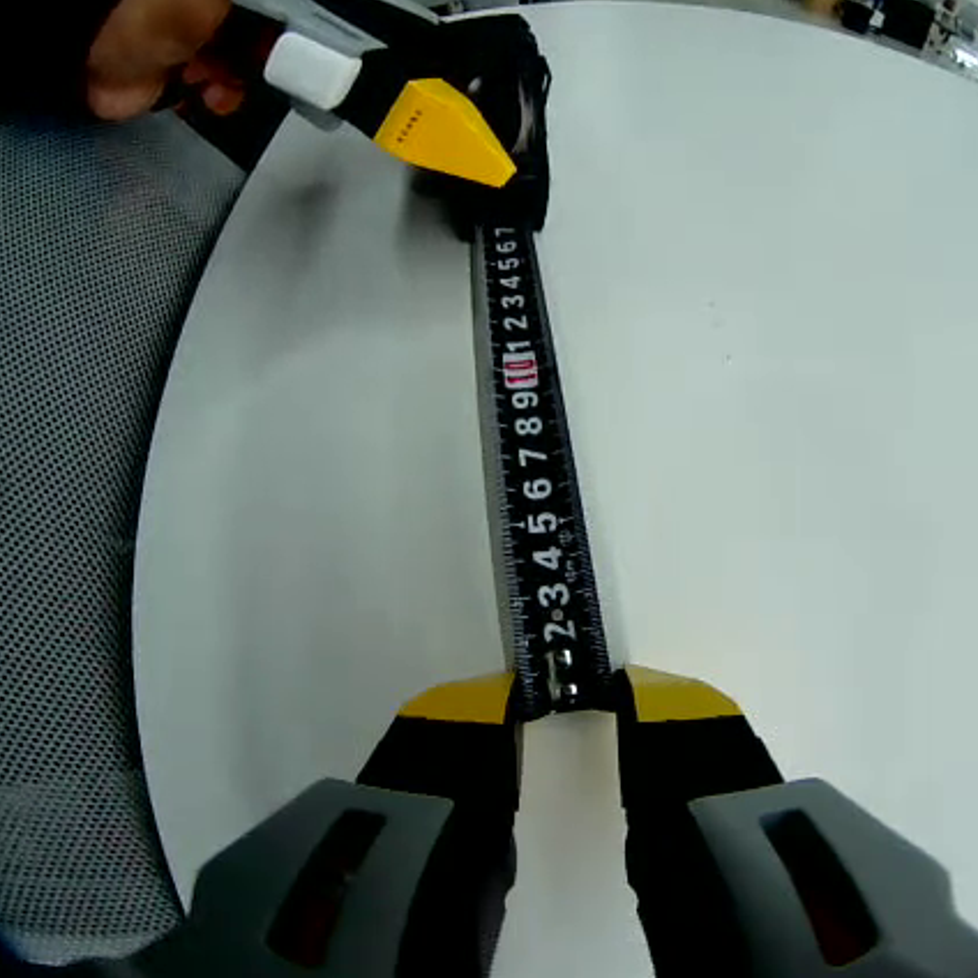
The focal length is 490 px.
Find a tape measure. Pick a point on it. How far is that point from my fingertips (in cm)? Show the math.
Where the fingertips would meet: pixel (571, 665), depth: about 12.5 cm
Tape measure: pixel (540, 538), depth: about 12.3 cm
Forward = object depth - fingertip depth = 12.3 - 12.5 = -0.2 cm
Right of the fingertips: about -0.8 cm
Down from the fingertips: about -3.7 cm
Straight-line distance = sqrt(forward^2 + right^2 + down^2) = sqrt((-0.2)^2 + (-0.8)^2 + (-3.7)^2) = 3.8 cm
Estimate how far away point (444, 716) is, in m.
0.081
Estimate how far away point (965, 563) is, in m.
0.131
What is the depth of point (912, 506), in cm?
14.2
